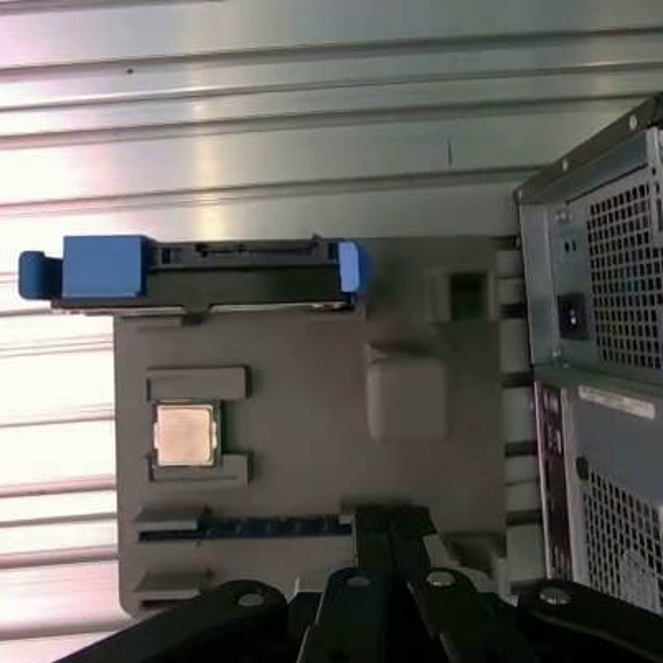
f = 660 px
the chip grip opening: 1.3 inches.
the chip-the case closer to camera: The case.
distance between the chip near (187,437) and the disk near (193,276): 6.3 inches.
